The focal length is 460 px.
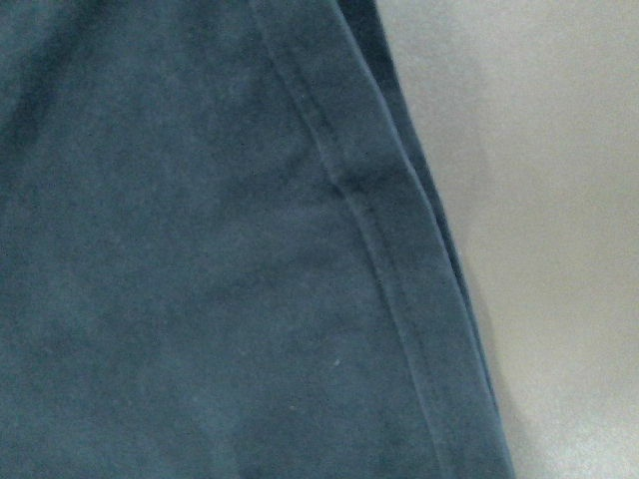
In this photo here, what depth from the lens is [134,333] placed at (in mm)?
146

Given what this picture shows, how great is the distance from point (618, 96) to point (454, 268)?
2.58 inches

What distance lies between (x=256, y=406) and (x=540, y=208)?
104 mm

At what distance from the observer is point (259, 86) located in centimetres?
13.1

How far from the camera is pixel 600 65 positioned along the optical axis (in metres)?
0.127

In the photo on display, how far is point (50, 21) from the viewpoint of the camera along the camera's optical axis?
13.3cm

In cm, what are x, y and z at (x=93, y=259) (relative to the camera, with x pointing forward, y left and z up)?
(14.6, 7.2, -0.7)

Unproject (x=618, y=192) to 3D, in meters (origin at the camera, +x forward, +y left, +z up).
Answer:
(0.131, -0.085, 0.013)

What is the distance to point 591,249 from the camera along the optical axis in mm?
135

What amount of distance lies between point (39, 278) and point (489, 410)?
0.485 ft

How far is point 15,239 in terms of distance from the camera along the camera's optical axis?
0.148m

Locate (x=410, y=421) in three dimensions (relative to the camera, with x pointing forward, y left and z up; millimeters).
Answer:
(142, -28, -56)

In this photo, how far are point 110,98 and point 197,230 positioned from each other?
47mm

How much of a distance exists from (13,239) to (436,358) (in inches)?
5.46

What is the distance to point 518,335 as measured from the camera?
0.140 meters

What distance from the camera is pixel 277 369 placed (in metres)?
0.142

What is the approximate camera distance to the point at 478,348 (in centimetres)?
13.9

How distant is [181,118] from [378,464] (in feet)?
0.401
